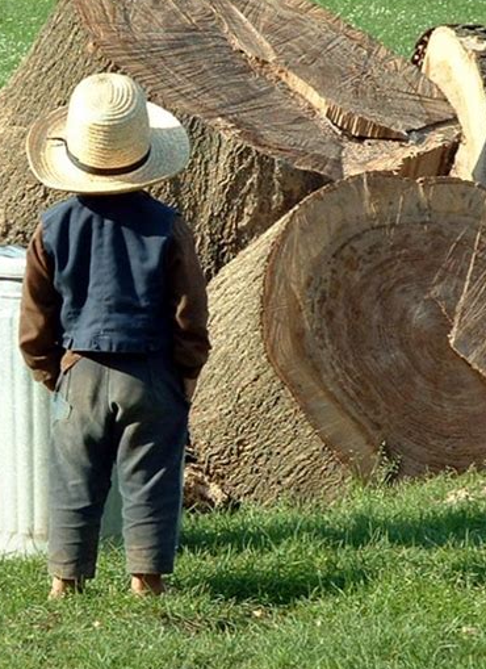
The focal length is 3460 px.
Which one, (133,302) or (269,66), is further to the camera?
(269,66)

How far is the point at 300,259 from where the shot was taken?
13225 mm

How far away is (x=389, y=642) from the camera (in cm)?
953

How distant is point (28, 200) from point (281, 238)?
1868mm

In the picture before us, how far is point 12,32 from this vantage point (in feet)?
116

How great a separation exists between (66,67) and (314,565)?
13.8 feet

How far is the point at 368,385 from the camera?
13.3m

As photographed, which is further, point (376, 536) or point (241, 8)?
point (241, 8)

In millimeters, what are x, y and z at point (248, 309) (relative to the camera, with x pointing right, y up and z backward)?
(23, 96, -13297)

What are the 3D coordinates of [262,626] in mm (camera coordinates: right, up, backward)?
(55, -845, -10039)

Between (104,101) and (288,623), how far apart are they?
1622 millimetres

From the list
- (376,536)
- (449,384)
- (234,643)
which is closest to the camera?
(234,643)

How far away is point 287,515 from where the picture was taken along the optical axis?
1242 cm

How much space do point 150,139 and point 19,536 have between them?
184 cm

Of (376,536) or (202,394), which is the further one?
(202,394)

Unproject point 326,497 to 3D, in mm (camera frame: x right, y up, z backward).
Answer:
(318, -622, -13226)

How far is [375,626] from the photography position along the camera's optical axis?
9743 millimetres

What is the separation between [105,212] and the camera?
10.2m

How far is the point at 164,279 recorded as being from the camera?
398 inches

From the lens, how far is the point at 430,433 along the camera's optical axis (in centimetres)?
1356

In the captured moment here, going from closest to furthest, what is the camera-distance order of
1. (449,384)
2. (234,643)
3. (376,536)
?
(234,643) → (376,536) → (449,384)

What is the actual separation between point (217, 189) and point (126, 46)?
72 cm

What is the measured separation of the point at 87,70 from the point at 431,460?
7.46 feet
